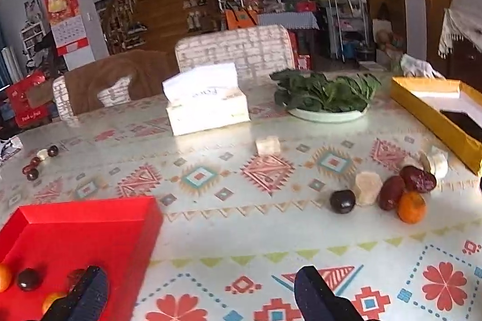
Please estimate the real-world length of the white tissue box located at (188, 116), taking its longest visible dimension.
~13.8 cm
distance camera the white tissue box located at (188, 116)
~47.6 cm
depth of the red tray located at (59, 238)
~33.5 cm
Camera distance of the round dark fruit located at (344, 199)?
~26.3 cm
